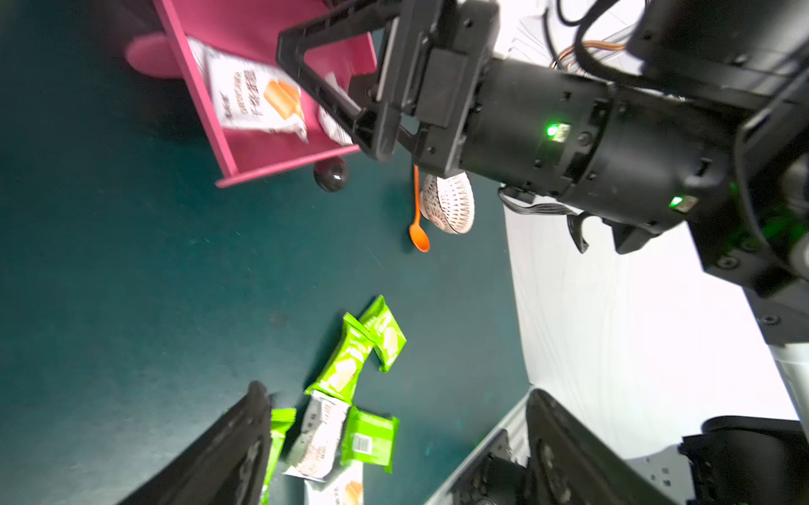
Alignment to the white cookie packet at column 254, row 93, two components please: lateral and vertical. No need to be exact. left by 106 mm, up by 88 mm
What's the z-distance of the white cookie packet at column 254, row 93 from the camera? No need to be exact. 205 mm
